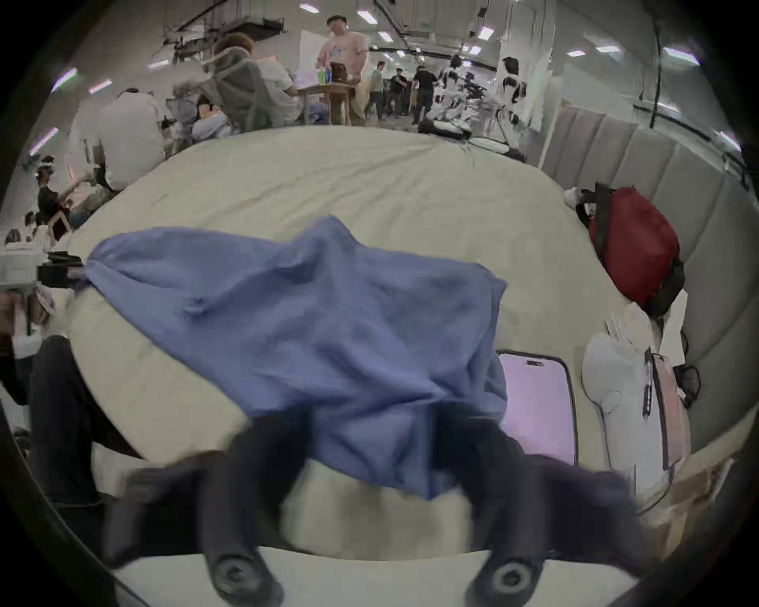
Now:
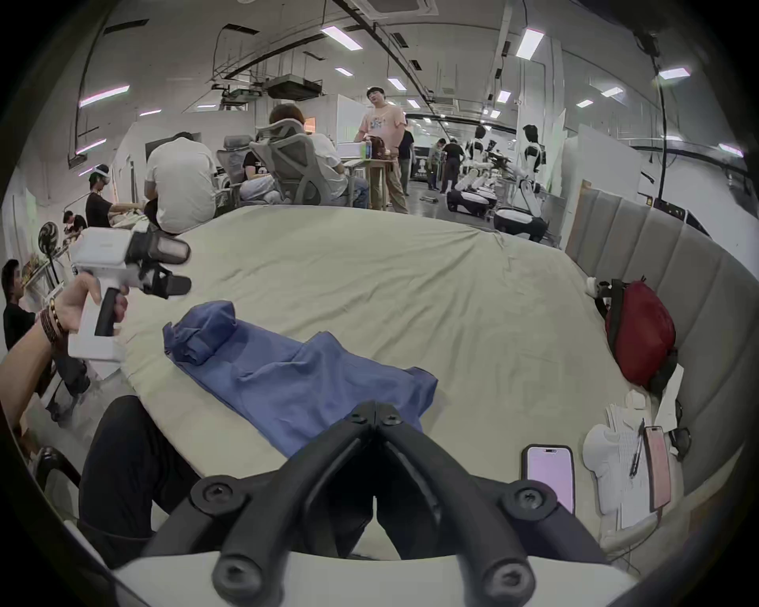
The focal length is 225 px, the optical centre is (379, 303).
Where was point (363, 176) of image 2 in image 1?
[320, 101]
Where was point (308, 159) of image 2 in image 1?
[255, 84]
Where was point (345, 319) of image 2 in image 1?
[257, 207]
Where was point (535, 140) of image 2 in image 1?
[515, 72]
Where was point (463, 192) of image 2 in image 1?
[435, 121]
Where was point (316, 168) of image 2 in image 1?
[264, 92]
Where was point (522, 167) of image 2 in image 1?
[499, 96]
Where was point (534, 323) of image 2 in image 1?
[502, 213]
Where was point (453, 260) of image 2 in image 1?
[405, 156]
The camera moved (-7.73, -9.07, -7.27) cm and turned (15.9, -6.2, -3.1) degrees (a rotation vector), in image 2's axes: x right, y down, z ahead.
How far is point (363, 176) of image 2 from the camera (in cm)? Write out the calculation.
Same point in image 1: (320, 101)
Lens distortion: too large to triangulate
Depth by eye: about 176.1 cm
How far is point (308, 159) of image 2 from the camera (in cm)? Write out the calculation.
Same point in image 1: (255, 84)
Lens distortion: too large to triangulate
Depth by eye: about 108.2 cm
